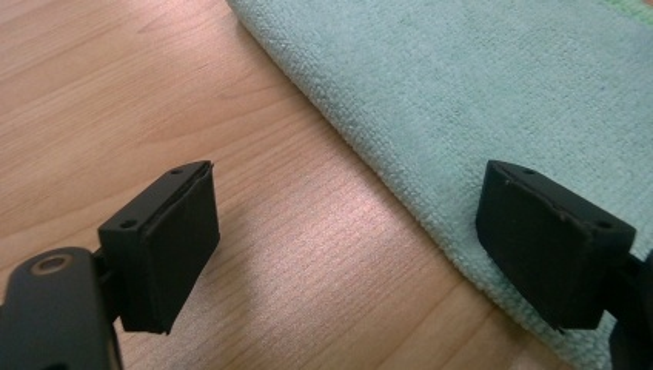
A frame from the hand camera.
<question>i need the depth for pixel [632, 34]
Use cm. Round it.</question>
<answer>13 cm.</answer>
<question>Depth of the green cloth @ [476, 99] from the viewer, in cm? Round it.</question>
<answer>Roughly 11 cm.</answer>
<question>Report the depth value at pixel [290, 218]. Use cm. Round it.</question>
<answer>Pixel [290, 218] sits about 11 cm away.</answer>
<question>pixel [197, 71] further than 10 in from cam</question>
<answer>no</answer>
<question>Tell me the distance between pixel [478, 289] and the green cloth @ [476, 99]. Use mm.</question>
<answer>63 mm</answer>
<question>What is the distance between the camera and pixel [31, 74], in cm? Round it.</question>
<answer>14 cm or so.</answer>
